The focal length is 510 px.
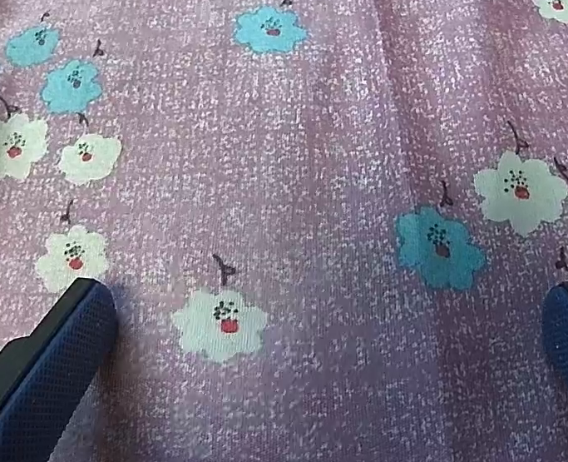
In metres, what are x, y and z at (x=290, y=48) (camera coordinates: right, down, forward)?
(0.002, -0.054, 0.145)

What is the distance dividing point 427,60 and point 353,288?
72mm

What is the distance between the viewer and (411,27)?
14.6 cm

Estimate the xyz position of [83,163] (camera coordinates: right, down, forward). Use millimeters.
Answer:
(-56, -17, 135)

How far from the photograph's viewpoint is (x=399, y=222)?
4.80 inches

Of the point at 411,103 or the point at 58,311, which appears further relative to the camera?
the point at 411,103

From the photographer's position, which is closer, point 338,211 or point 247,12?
point 338,211

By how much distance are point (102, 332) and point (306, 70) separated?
0.295 feet

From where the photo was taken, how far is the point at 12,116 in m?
0.142

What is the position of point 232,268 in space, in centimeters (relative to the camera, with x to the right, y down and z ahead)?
(-1.2, 0.9, 12.1)

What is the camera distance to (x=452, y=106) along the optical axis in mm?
133

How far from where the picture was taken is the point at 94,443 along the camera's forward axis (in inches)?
4.16

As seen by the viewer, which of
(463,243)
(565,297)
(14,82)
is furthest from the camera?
(14,82)

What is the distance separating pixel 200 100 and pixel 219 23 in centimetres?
3.1

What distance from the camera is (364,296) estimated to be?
0.381ft

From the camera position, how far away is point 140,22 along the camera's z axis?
0.155 metres

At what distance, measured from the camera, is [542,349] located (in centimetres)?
10.7

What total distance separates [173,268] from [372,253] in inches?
1.88

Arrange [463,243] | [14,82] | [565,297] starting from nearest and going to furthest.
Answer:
[565,297], [463,243], [14,82]

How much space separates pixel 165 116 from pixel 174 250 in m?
0.041

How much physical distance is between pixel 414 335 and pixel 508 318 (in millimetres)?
23

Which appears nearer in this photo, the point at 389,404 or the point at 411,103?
the point at 389,404

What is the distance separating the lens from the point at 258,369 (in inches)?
4.38
